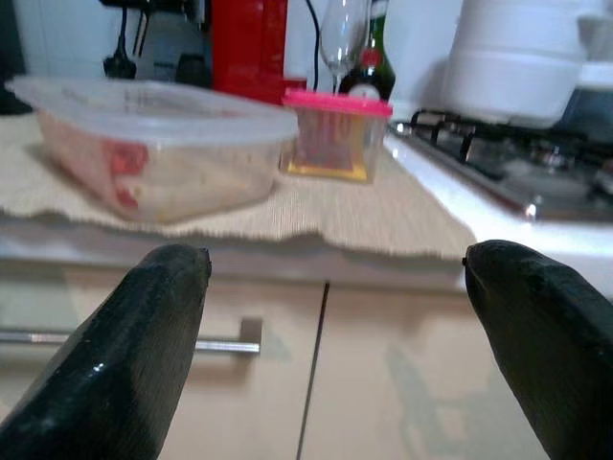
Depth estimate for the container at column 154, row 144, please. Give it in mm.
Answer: ~200 millimeters
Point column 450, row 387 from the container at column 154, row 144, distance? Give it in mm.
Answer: ~288 millimeters
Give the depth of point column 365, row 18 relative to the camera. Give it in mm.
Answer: ~638 millimeters
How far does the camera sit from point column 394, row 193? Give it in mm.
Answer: ~312 millimeters
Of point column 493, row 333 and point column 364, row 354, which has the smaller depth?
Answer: point column 493, row 333
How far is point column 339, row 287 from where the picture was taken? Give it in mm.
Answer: ~267 millimeters
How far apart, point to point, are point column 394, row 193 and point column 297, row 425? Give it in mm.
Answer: ~207 millimeters
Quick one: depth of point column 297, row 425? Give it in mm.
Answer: ~319 millimeters
